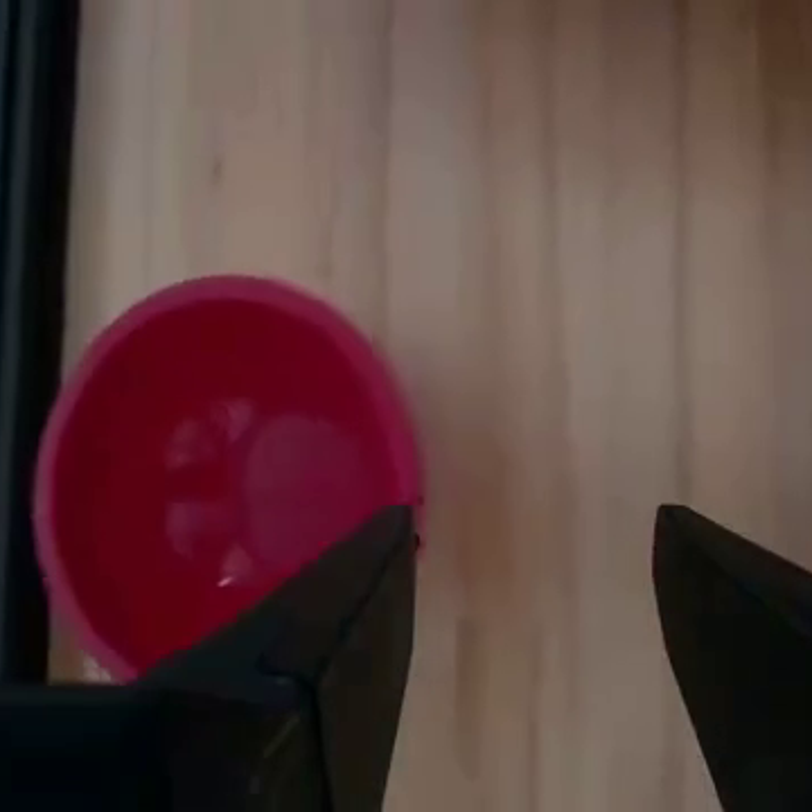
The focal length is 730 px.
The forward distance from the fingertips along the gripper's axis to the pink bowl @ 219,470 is 11.2 cm.
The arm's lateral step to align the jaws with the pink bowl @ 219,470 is 9.4 cm left.
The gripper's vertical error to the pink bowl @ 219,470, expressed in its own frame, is 4.0 cm down.
